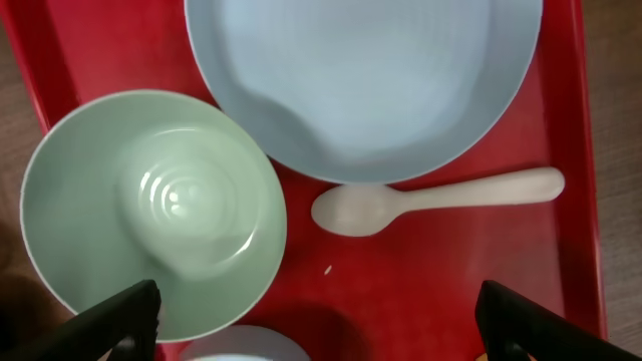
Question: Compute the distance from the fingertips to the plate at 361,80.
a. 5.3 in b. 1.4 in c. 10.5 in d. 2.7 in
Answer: a

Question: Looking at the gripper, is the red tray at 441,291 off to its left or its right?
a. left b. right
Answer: b

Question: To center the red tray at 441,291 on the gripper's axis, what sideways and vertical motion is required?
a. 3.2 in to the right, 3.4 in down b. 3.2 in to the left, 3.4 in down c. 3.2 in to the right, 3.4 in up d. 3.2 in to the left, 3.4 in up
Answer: a

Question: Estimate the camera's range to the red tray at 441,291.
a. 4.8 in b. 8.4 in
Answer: b

